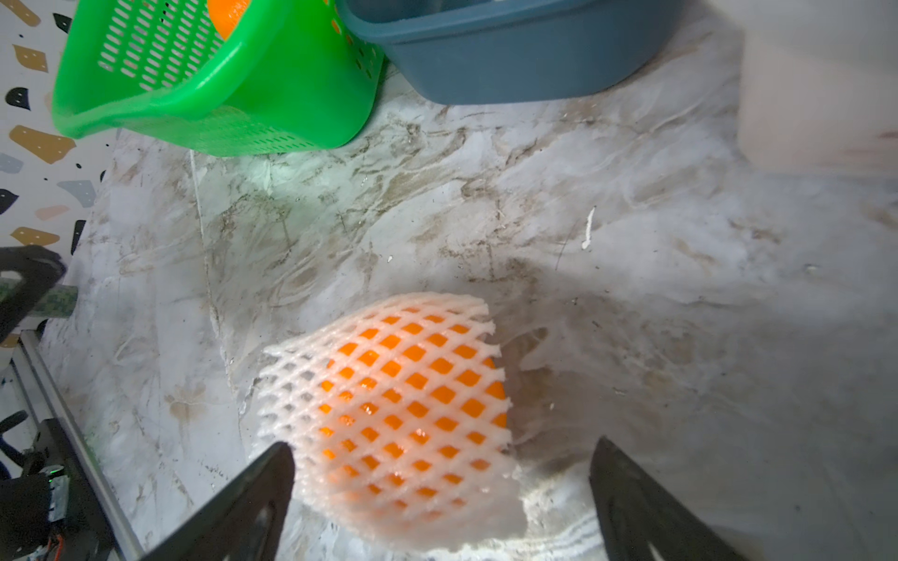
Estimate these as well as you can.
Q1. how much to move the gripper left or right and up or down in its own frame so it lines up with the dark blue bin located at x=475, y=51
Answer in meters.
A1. 0.013 meters to the right and 0.109 meters up

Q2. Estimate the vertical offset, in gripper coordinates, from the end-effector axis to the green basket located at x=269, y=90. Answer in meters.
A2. 0.096 meters up

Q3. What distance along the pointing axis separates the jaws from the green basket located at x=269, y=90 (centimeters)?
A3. 12.1 centimeters

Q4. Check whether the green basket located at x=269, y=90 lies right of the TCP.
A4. no

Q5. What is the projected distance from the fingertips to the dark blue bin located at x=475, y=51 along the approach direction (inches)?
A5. 3.8 inches

